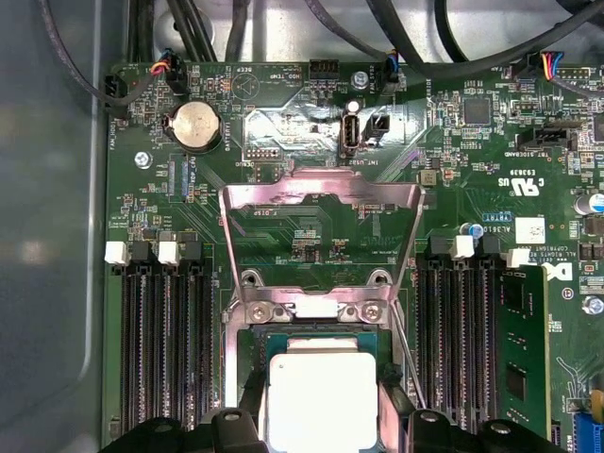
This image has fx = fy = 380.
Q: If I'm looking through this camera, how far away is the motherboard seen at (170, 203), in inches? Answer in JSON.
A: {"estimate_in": 6.4}
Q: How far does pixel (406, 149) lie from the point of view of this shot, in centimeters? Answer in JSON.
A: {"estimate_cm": 16.4}
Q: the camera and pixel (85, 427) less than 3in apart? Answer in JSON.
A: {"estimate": false}
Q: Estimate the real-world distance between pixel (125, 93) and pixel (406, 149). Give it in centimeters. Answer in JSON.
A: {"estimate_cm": 12.5}
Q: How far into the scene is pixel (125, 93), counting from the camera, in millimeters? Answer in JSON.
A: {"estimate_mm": 162}
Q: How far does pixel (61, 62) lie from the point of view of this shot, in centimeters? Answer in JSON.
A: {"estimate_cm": 13.7}
